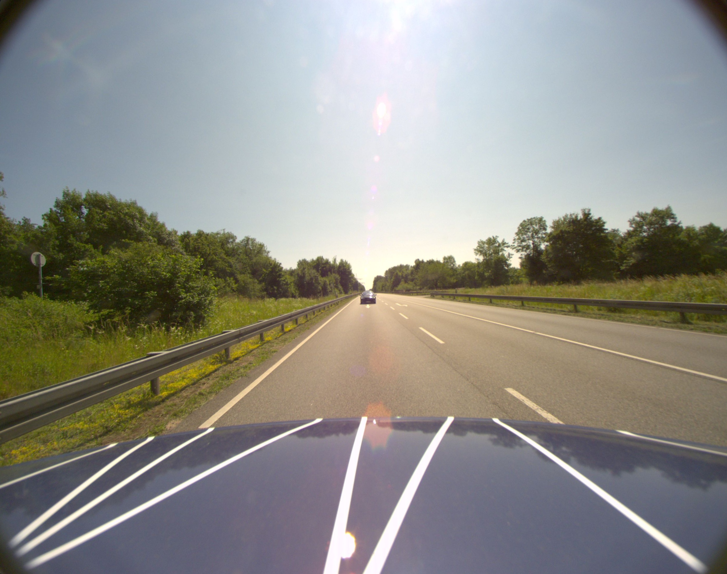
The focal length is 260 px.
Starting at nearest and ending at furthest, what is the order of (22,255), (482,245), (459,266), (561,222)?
(22,255), (561,222), (482,245), (459,266)

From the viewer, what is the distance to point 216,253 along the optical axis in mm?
37417

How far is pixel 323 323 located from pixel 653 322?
42.4ft

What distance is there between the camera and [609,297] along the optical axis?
12327 millimetres

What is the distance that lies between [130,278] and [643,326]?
1684cm

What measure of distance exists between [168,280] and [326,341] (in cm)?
547

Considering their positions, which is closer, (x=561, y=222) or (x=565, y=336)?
(x=565, y=336)

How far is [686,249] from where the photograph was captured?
40314 mm

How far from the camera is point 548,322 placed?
1075 centimetres

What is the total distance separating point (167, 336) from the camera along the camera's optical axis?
26.2 ft

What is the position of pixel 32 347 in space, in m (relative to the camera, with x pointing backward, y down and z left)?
(-5.72, 1.29, 7.46)

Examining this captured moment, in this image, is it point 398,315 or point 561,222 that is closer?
point 398,315

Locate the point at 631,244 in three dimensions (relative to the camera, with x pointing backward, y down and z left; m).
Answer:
(-44.53, -7.91, -46.53)

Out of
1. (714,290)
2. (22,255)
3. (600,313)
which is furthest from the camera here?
(22,255)

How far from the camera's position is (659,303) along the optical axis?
994cm

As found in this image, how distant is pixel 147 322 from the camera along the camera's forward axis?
26.9 feet

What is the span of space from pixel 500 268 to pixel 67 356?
199 feet

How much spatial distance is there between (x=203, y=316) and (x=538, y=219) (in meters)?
45.6

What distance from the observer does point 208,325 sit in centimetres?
974

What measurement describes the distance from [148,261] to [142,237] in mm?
23346

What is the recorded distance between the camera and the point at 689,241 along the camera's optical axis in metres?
41.1

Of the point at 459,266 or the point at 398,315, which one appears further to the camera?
the point at 459,266

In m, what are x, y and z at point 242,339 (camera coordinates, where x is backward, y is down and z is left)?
(-6.06, 1.18, 2.90)
